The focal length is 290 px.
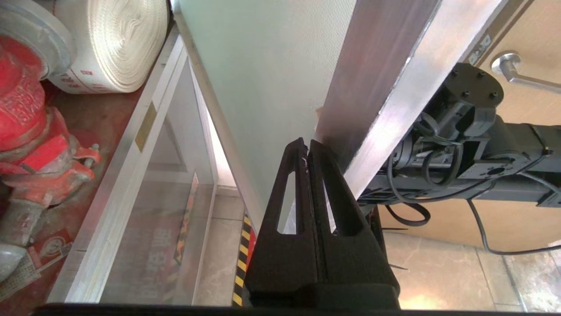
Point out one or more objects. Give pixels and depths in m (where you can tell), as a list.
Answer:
- fine grid (17, 274): 0.317 m
- fire hydrant cabinet (103, 112)
- orange label (186, 219)
- wooden door handle (509, 66)

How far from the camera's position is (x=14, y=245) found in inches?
12.48

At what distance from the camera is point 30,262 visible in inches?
12.69

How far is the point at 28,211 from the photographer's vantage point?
329 millimetres
